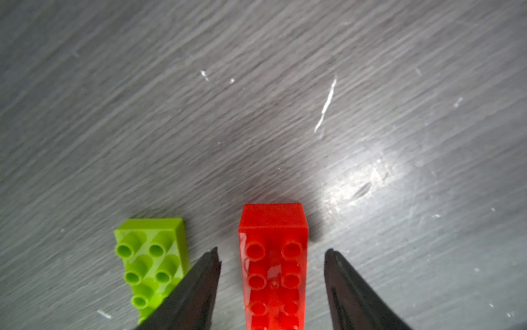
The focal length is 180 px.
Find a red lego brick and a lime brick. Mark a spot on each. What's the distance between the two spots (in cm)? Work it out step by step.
Red lego brick: at (273, 225), depth: about 8.2 cm
Lime brick: at (151, 248), depth: about 9.0 cm
Offset in the image plane: about 6.1 cm
Depth offset = 9.0 - 8.2 = 0.8 cm
Straight-line distance = sqrt(offset in the image plane^2 + depth offset^2) = sqrt(6.1^2 + 0.8^2) = 6.2 cm
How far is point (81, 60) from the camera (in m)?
0.08
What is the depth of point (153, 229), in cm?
9.2
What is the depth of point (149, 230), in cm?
9.2
